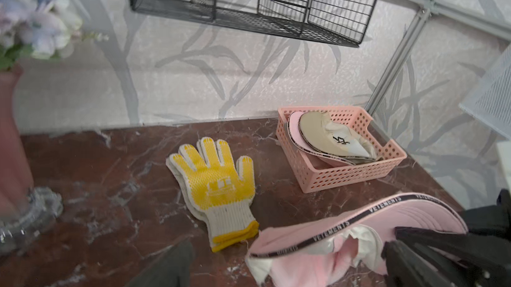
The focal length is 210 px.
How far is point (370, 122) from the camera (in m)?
0.63
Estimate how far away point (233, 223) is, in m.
0.36
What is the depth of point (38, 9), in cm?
18.5
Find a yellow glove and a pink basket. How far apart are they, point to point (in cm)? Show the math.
Yellow glove: pixel (218, 192), depth: about 39.7 cm
Pink basket: pixel (318, 177), depth: about 43.2 cm
Difference across the image: about 19.5 cm
Depth difference = 43.2 - 39.7 = 3.5 cm
Straight-line distance = sqrt(difference across the image^2 + depth difference^2) = sqrt(19.5^2 + 3.5^2) = 19.8 cm
